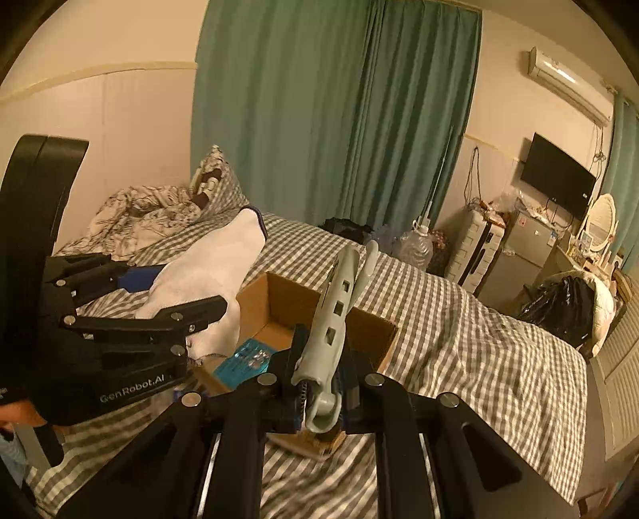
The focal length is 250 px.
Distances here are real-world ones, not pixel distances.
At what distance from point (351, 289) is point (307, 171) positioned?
160.1 cm

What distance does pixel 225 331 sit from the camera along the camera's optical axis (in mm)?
166

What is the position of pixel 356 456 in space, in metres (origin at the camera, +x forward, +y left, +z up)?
(0.244, -0.048, -0.240)

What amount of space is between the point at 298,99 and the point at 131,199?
1.05 meters

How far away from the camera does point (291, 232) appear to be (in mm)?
672

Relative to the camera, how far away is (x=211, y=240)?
17.0cm

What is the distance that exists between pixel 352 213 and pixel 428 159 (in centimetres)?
90.9

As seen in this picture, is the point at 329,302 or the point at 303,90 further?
the point at 303,90

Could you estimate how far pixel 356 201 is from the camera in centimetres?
227.6

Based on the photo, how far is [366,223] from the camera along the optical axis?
233.4 cm

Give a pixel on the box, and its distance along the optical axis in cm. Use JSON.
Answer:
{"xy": [288, 304], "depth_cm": 39.5}

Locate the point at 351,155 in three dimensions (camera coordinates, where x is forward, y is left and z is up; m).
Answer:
(2.026, -0.284, 1.004)

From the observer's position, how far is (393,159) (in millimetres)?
1907

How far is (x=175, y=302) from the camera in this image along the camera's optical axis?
13.8 cm

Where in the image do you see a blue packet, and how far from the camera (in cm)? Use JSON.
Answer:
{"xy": [248, 357], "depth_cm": 31.4}

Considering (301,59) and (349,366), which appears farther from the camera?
(301,59)

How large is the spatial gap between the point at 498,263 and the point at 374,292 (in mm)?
1517

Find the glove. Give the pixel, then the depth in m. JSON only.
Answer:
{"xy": [208, 272], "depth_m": 0.160}

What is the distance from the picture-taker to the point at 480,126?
1.42 metres

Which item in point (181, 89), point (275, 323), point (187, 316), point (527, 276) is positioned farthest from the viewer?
point (527, 276)
